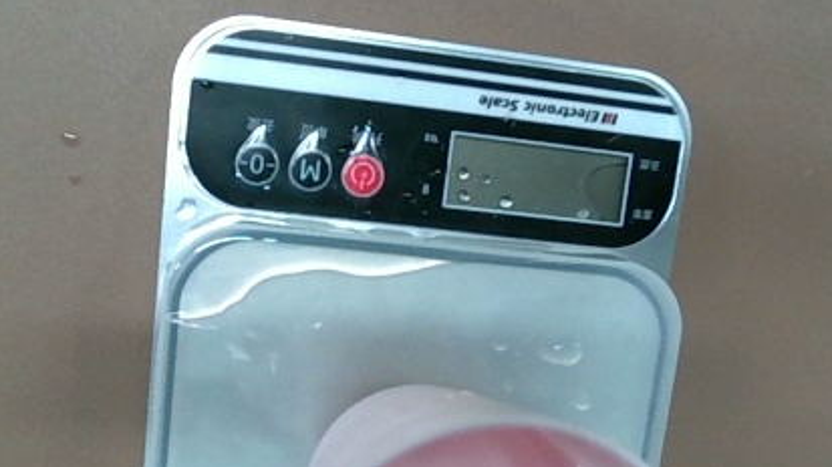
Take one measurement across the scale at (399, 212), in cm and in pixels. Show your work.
True span ≈ 14.7 cm
Edge pixels: (157, 319), (675, 356)
Span in pixels = √((675 - 157)² + (356 - 319)²) = 519 px
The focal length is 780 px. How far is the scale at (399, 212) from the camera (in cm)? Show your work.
Distance = focal length · true span / span in pixels = 780 · 14.7 / 519 = 22.1 cm
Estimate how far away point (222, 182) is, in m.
0.212
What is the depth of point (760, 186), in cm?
25.0
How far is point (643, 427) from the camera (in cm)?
22.8
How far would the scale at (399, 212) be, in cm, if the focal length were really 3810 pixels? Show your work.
Distance = focal length · true span / span in pixels = 3810 · 14.7 / 519 = 107.9 cm
